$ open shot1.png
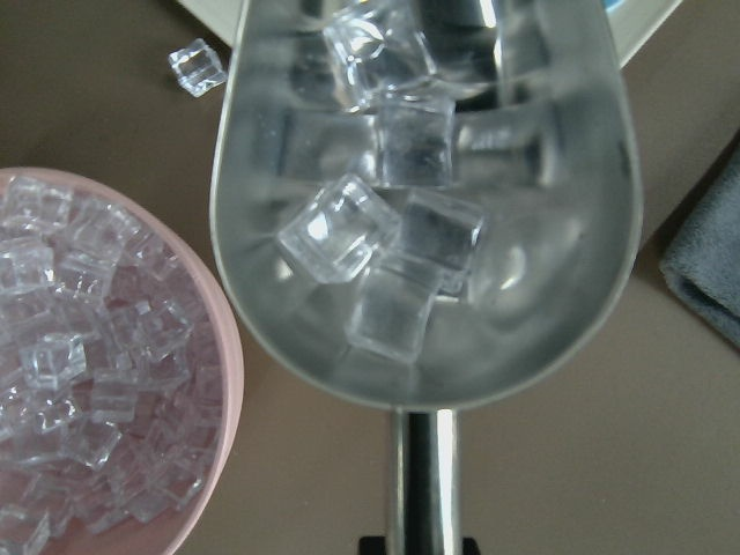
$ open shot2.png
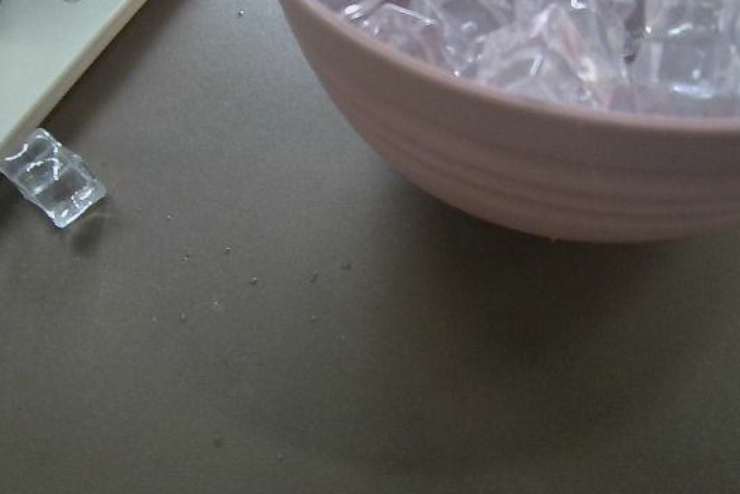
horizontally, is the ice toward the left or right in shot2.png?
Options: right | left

left

